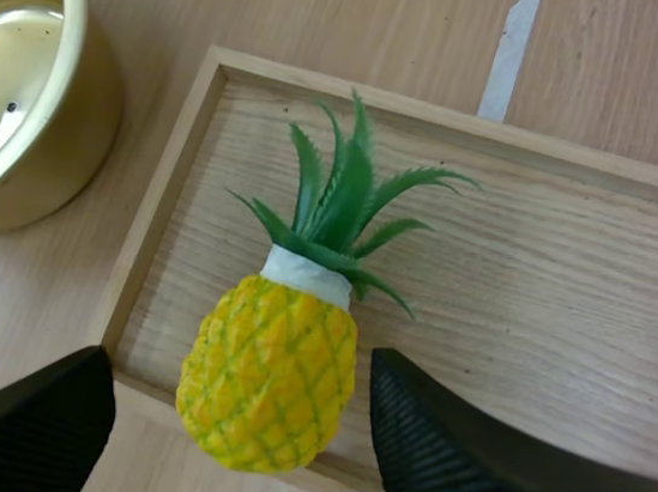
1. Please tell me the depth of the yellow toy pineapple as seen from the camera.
139 millimeters
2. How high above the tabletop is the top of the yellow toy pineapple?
68 millimeters
